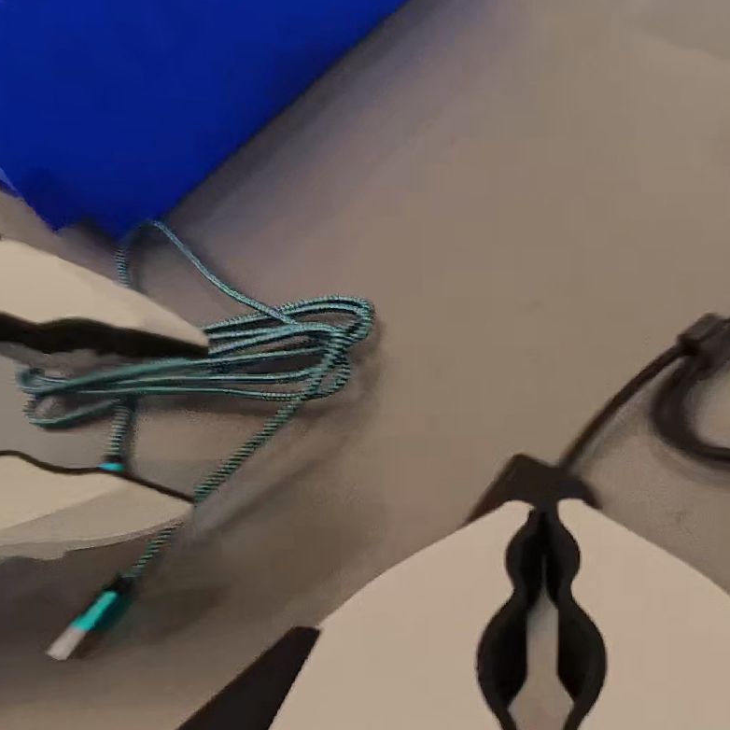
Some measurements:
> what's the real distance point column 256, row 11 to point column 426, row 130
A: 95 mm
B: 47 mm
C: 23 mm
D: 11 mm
A
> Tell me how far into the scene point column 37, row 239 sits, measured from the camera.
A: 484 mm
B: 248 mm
A
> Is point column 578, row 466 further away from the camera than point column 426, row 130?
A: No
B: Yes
A
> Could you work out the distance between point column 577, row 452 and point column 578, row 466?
5 mm
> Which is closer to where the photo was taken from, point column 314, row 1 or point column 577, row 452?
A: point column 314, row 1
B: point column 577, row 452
B
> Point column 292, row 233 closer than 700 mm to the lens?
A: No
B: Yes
B
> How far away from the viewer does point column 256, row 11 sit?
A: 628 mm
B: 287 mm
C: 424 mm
C
